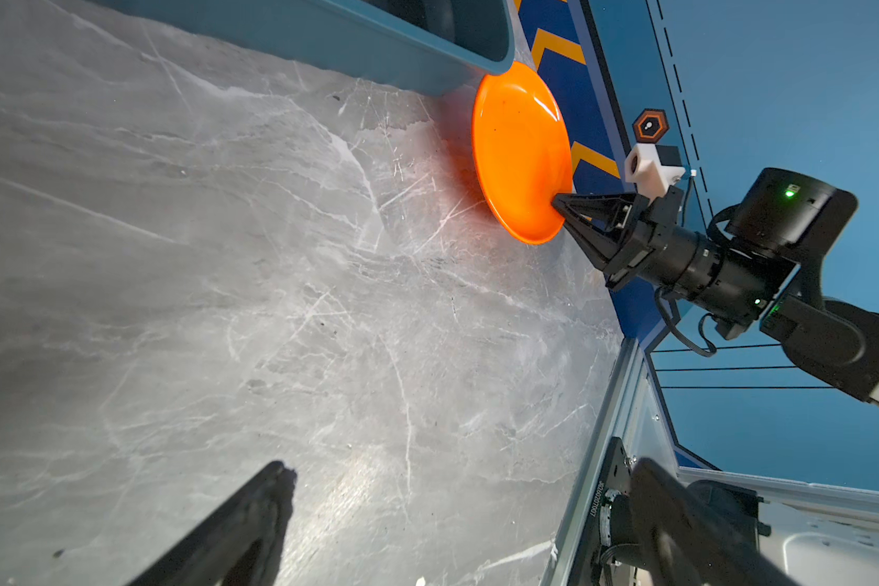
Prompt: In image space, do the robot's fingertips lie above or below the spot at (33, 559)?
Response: Above

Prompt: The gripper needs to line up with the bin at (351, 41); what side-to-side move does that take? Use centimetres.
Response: Left: 5.7 centimeters

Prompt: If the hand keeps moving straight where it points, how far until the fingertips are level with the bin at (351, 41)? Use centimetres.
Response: 16.4 centimeters

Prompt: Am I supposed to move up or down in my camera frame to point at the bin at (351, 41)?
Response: Up

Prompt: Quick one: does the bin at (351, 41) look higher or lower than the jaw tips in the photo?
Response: Higher

